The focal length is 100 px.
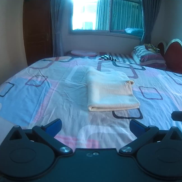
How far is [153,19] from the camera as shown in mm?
1517

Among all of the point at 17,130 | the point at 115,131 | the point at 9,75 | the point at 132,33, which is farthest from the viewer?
the point at 132,33

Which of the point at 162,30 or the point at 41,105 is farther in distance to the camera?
the point at 162,30

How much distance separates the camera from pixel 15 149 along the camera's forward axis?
4.9 centimetres

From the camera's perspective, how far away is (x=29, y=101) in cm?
34.1

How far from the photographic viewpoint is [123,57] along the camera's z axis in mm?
1820

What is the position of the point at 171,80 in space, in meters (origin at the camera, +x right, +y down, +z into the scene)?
(0.565, -0.084, 0.575)

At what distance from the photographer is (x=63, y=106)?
1.102 feet

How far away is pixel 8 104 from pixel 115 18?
2.433 metres

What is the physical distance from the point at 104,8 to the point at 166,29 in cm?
140.2

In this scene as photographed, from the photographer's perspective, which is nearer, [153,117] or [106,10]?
[153,117]

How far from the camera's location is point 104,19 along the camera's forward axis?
187.6cm

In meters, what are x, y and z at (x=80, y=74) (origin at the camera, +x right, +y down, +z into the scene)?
(-0.055, -0.085, 0.545)

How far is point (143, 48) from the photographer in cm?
160.4

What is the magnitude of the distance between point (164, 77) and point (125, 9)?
6.723 feet

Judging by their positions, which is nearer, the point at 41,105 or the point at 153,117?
the point at 153,117

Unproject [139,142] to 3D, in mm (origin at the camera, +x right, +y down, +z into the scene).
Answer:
(36, 39, 65)

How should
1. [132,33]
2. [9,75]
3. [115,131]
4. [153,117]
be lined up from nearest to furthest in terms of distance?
[115,131] < [153,117] < [9,75] < [132,33]

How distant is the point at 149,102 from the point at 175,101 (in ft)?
0.564

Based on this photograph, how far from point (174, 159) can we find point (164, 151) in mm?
10

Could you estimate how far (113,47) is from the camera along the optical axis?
204.8 cm

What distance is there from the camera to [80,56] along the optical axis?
182.6 centimetres

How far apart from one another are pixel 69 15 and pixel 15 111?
224.8 cm
